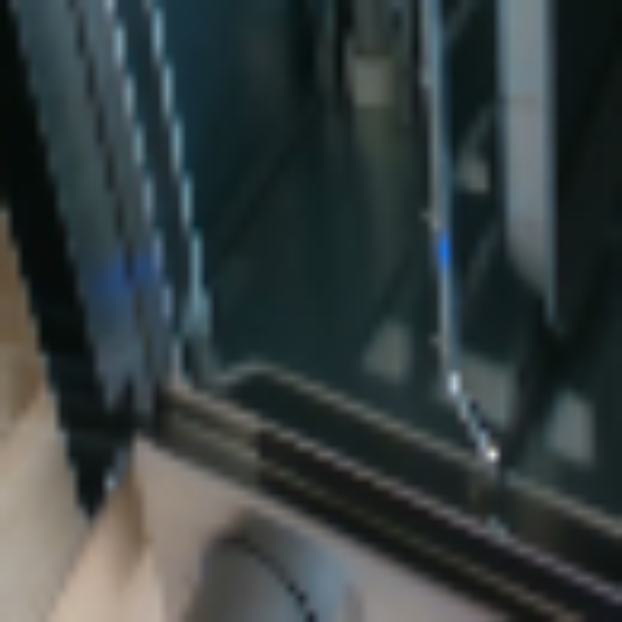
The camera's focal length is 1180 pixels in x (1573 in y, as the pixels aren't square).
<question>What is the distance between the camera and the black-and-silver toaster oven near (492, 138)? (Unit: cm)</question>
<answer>25.1 cm</answer>
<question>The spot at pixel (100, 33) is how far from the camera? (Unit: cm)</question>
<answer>25.4 cm</answer>
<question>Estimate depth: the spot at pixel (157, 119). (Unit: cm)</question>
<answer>27.1 cm</answer>
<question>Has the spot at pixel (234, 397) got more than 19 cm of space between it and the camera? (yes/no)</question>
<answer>yes</answer>
